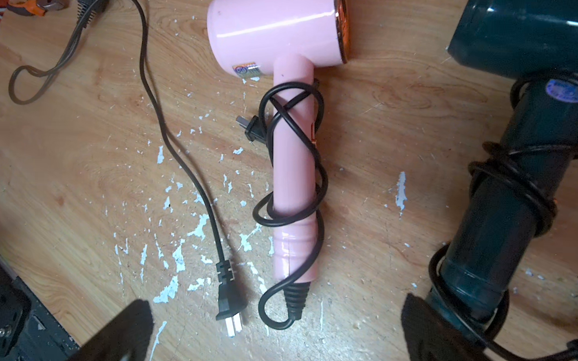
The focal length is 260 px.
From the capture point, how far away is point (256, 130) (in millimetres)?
238

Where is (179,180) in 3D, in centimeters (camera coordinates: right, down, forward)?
(-12.1, -0.1, 28.7)

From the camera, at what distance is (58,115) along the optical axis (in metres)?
0.37

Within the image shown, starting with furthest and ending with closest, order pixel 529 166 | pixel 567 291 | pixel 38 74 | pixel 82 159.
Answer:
pixel 38 74 → pixel 82 159 → pixel 567 291 → pixel 529 166

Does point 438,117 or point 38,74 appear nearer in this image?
point 438,117

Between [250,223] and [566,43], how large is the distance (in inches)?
9.58

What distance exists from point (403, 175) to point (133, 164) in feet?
0.97

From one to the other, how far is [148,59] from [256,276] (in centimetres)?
28.2

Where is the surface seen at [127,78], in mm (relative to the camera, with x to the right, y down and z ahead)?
(-213, -126, 330)

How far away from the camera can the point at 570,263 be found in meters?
0.18

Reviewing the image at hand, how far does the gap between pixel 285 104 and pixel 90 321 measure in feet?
1.07

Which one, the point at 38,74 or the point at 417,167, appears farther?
the point at 38,74

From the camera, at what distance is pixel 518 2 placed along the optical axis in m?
0.15

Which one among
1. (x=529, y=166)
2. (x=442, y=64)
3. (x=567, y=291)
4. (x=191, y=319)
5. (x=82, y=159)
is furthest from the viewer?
(x=82, y=159)

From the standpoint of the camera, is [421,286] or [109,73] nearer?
[421,286]

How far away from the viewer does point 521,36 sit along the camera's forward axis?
154 mm

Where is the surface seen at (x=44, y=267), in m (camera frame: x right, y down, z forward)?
(-0.325, 0.107, 0.344)

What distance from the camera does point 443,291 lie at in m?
0.17

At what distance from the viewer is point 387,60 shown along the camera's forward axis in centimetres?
22.9

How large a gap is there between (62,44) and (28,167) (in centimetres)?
18.3

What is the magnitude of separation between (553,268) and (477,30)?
154 millimetres

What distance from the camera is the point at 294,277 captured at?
19.3 centimetres

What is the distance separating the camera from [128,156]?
31.5 centimetres
